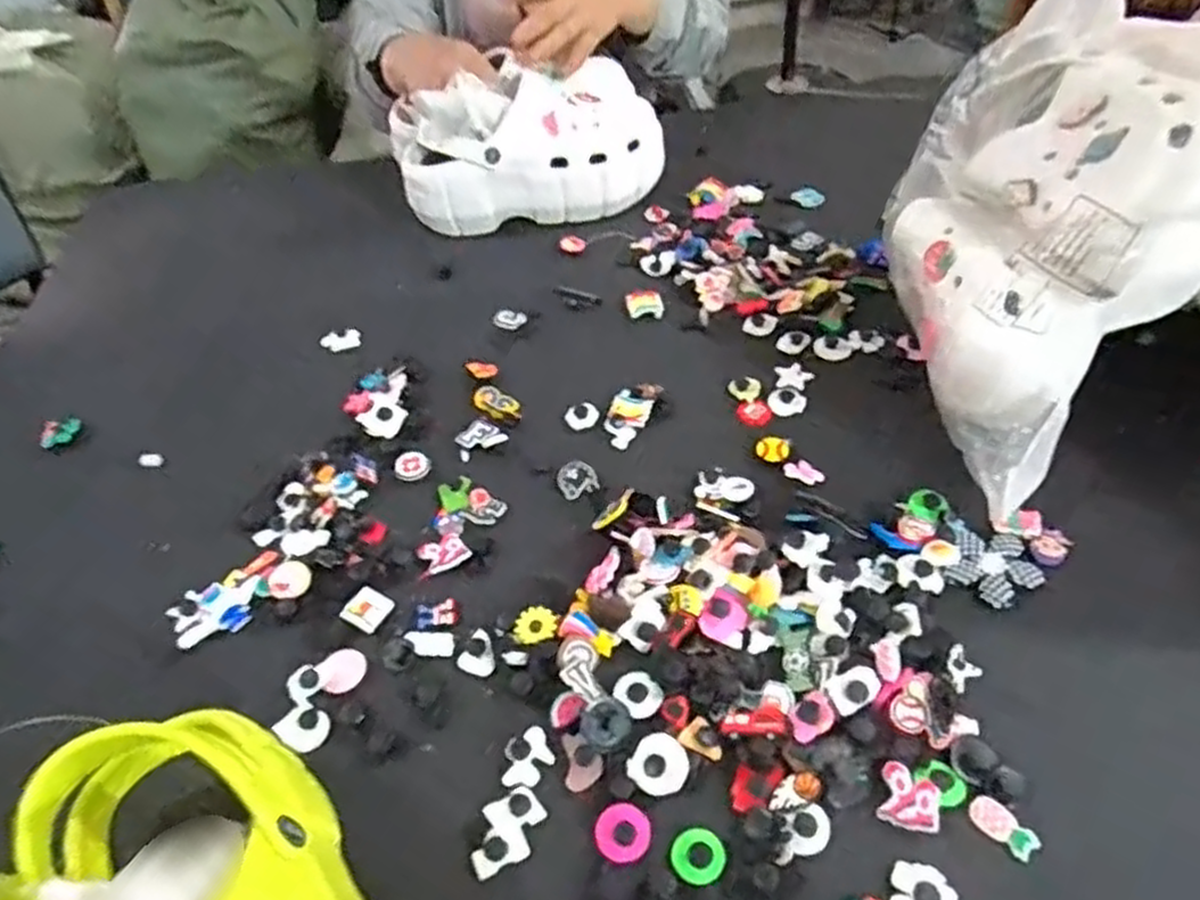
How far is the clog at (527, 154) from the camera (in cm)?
80.1
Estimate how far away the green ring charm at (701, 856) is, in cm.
38.4
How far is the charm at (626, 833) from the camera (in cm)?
39.3
